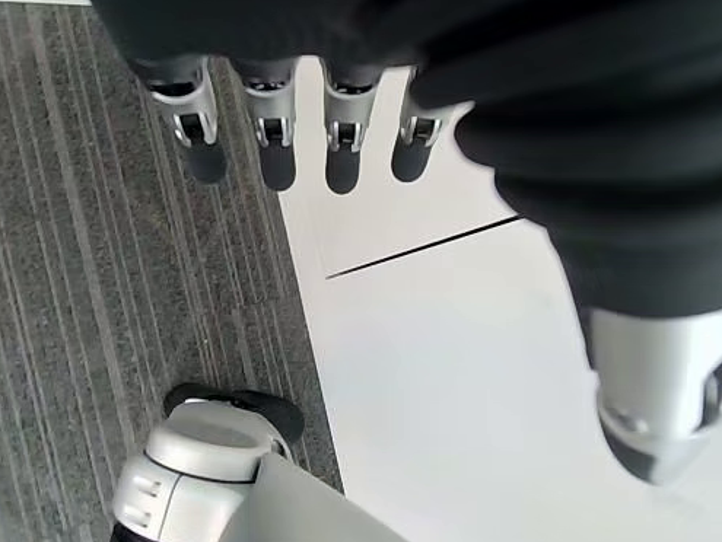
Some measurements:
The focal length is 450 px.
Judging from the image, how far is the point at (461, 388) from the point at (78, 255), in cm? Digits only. 48.8
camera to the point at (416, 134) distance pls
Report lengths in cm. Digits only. 14.3
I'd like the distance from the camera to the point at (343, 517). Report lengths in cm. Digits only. 17.6
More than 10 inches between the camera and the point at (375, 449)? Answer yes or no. Yes
